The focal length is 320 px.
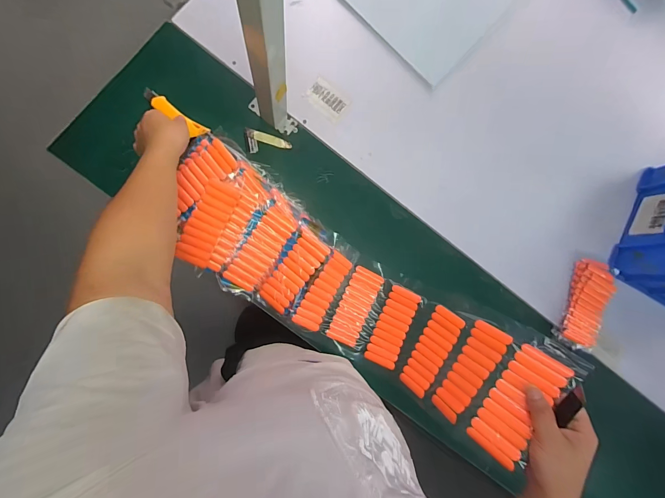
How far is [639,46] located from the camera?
83.1 cm

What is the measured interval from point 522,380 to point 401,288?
0.841 ft

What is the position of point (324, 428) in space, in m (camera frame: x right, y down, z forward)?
(-0.007, 0.147, 0.258)

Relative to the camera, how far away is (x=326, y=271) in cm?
59.6

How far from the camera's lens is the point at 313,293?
1.964 ft

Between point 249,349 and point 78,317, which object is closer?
point 78,317

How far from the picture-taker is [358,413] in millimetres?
329

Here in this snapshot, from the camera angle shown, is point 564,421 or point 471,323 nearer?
point 564,421

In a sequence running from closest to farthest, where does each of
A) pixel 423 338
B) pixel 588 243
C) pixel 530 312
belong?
pixel 423 338, pixel 530 312, pixel 588 243

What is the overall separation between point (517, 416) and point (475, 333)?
126 mm

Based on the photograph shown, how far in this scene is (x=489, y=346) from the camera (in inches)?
18.82

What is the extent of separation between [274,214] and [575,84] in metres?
0.931

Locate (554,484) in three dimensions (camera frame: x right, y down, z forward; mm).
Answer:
(246, 261, 350)

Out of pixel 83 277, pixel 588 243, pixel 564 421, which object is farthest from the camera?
pixel 588 243

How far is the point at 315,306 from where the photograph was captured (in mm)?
610

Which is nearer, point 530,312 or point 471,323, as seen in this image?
point 471,323

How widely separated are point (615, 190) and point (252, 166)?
0.894m

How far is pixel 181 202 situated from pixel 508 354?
0.588 meters

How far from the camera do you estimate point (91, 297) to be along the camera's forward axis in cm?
27.1

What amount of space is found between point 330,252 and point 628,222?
74.6 cm

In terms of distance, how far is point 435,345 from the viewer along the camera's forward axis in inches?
21.88

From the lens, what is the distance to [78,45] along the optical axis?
71.02 inches

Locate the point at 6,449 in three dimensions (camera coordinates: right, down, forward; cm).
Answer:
(-17.6, 10.8, 17.0)
